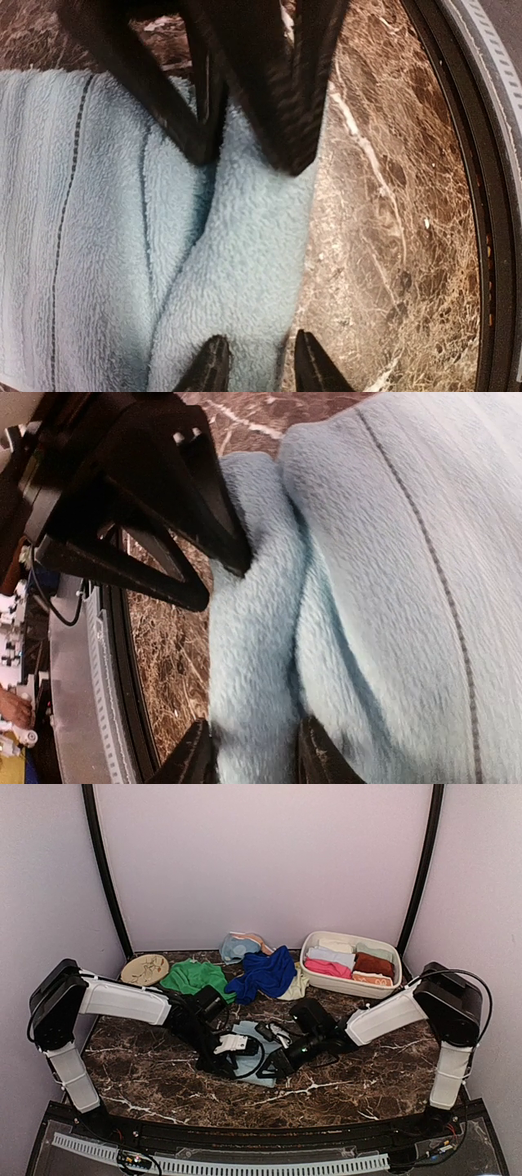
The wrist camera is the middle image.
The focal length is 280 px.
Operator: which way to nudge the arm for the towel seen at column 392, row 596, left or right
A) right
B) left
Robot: A) right
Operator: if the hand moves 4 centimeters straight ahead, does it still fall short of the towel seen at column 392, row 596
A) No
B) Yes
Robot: A) No
